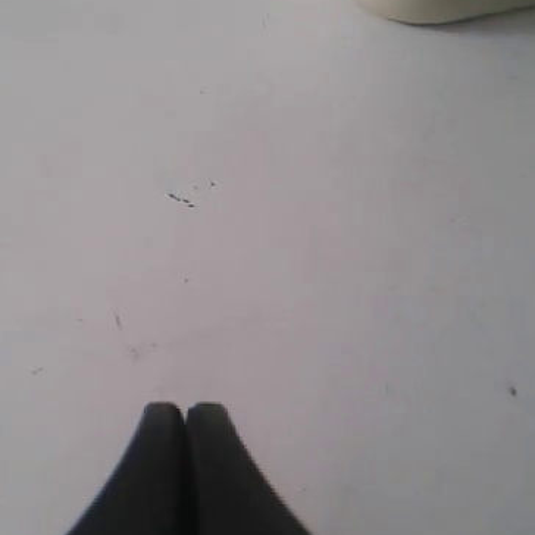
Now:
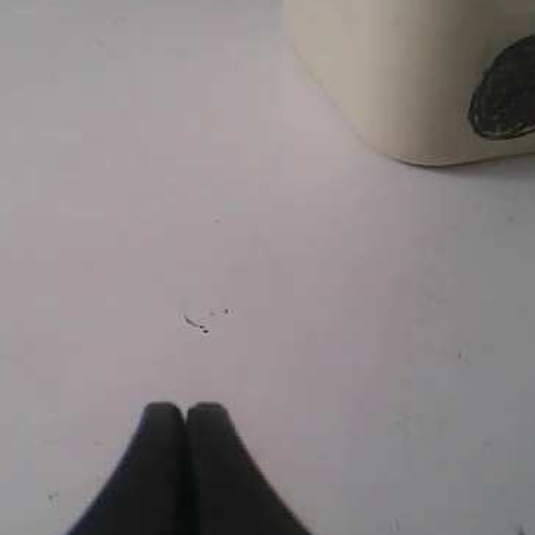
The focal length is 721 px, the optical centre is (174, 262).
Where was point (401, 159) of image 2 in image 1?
[396, 18]
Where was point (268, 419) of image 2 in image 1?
[255, 291]
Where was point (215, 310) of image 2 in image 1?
[199, 185]
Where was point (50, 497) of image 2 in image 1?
[33, 375]
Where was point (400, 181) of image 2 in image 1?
[396, 42]
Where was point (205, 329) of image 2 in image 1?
[190, 204]
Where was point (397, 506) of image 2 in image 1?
[387, 369]
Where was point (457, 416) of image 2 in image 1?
[450, 280]
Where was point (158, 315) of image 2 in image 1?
[139, 192]
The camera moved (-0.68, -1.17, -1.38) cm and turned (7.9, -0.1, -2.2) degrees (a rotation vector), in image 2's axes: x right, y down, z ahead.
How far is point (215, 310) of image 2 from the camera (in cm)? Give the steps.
In image 1: (199, 185)
Lens distortion: small
Corrected for the turn = (199, 185) rotated by (-7.9, 0.1, 2.2) degrees = (201, 286)
Shift in y = 286 - 310 = -24 px
Pixels from centre = 286 - 262 = 24 px
Depth = (focal length * move down - pixels from centre * move ahead) / shift = (721 * (-1.17) - 24 * (-1.38)) / (-24) = (-843.57 - (-33.12)) / (-24) = -810.45 / (-24) = 33.8 cm
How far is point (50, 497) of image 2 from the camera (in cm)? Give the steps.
In image 1: (33, 375)
Lens distortion: small
Corrected for the turn = (33, 375) rotated by (-7.9, 0.1, 2.2) degrees = (24, 474)
Shift in x = 24 - 50 = -26 px
Pixels from centre = 24 - 174 = -150 px
Depth = (focal length * move right - pixels from centre * move ahead) / shift = (721 * (-0.68) - (-150) * (-1.38)) / (-26) = (-490.28 - 207) / (-26) = -697.28 / (-26) = 26.8 cm
